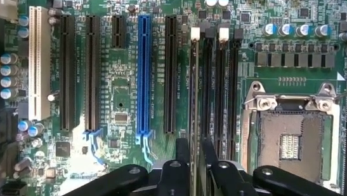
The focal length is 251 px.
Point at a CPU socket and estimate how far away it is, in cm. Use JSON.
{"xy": [289, 136], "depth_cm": 19.6}
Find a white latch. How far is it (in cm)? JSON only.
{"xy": [194, 32], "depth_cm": 18.0}
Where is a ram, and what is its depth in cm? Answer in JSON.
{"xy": [193, 95], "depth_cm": 19.7}
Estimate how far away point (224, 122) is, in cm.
19.7
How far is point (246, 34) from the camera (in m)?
0.196
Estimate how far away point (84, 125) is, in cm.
19.6
